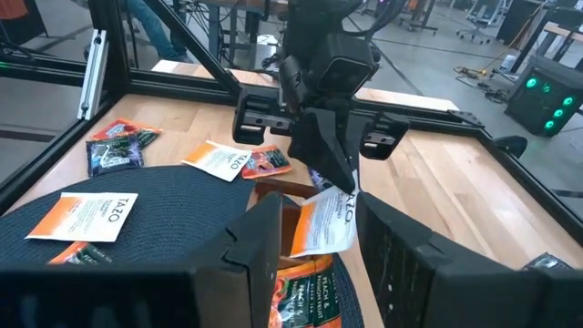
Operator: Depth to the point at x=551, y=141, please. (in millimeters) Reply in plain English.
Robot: In camera coordinates, the point at x=551, y=141 has a depth of 2693 mm.
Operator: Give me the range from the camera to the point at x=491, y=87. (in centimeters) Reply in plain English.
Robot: In camera coordinates, the point at x=491, y=87 has a depth of 350.0 cm.
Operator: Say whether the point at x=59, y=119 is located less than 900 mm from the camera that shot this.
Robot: no
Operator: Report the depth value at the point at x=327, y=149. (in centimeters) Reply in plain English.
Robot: The point at x=327, y=149 appears at a camera distance of 26.3 cm.
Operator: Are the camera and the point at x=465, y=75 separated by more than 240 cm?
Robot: yes
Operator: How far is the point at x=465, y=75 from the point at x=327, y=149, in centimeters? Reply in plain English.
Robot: Measured point to point, the point at x=465, y=75 and the point at x=327, y=149 are 439.4 cm apart.
